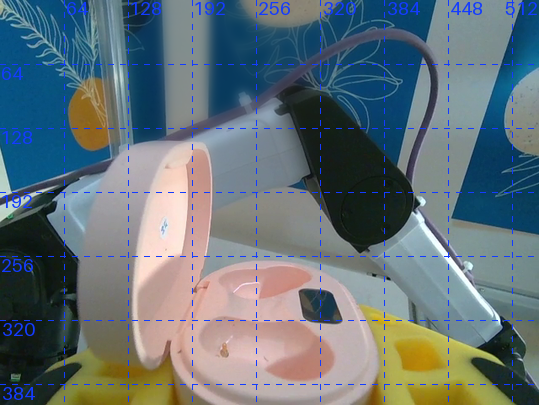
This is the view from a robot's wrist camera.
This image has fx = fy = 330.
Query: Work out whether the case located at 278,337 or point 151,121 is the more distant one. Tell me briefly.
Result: Point 151,121 sits farther back.
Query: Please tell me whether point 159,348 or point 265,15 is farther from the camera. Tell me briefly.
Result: Point 265,15 is deeper.
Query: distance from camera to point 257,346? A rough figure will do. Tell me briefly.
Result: Maybe 65 millimetres.
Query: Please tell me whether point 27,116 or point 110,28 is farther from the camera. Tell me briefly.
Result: Point 110,28 is the farther one.
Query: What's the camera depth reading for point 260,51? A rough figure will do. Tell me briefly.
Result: 659 millimetres from the camera.
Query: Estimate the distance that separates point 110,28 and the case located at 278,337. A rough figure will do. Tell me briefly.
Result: My estimate is 834 millimetres.
